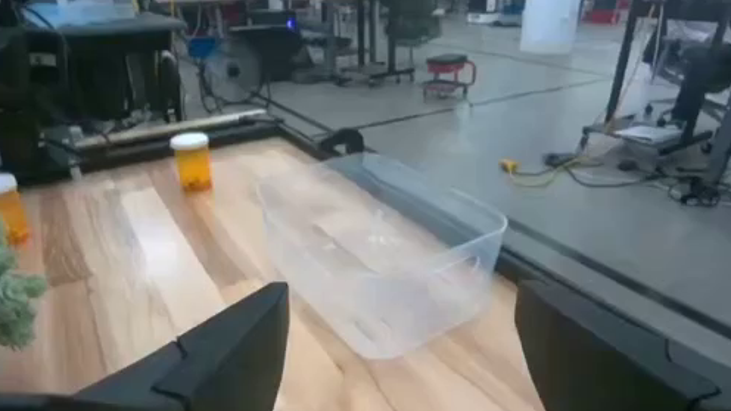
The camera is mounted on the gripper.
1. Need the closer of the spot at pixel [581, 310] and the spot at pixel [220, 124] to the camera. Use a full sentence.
Comparing the spot at pixel [581, 310] and the spot at pixel [220, 124], the smaller distance from the camera belongs to the spot at pixel [581, 310].
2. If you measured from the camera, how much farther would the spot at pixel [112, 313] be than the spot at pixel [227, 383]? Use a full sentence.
The offset in depth of the spot at pixel [112, 313] relative to the spot at pixel [227, 383] is 32.6 cm.
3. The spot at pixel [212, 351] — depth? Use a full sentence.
The estimated depth of the spot at pixel [212, 351] from the camera is 7.0 cm.
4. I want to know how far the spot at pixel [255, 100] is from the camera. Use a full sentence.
The distance from the camera to the spot at pixel [255, 100] is 421.9 cm.
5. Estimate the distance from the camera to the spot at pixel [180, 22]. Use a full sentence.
The camera sees the spot at pixel [180, 22] at a depth of 122.1 cm.
